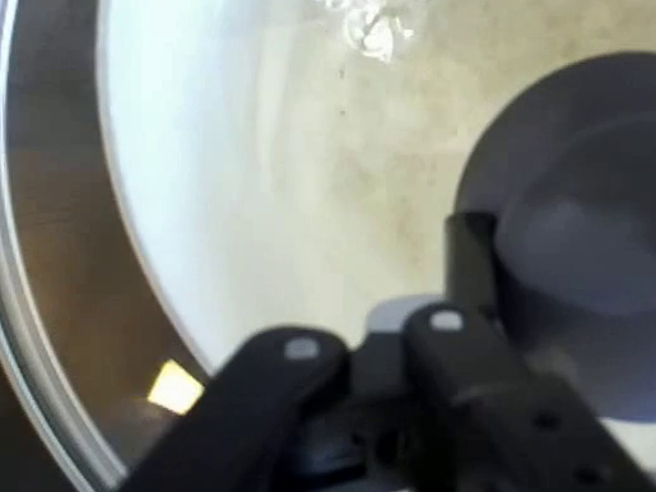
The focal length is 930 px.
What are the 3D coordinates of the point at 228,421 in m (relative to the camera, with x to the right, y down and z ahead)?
(-0.011, 0.019, 0.108)

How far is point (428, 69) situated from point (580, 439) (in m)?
0.210

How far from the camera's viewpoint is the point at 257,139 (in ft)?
0.942

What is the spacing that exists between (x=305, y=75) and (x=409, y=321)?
0.174 meters

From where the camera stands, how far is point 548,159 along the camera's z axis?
0.502 ft

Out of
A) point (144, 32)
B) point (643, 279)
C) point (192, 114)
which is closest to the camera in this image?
point (643, 279)

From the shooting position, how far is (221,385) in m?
0.114

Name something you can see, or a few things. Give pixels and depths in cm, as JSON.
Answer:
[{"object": "lid", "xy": [544, 5], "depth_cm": 27.7}]

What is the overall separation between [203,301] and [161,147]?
45 millimetres

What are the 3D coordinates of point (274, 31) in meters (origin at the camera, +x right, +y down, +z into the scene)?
(-0.016, -0.064, 0.279)

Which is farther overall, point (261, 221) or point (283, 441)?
point (261, 221)

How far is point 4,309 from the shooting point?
214 mm

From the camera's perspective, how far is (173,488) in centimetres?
9.8

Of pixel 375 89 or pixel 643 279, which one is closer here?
pixel 643 279

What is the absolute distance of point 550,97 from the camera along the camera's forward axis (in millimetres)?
163

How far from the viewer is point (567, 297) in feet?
0.487

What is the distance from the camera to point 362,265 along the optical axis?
0.294 metres

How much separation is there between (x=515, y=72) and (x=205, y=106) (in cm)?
9.4
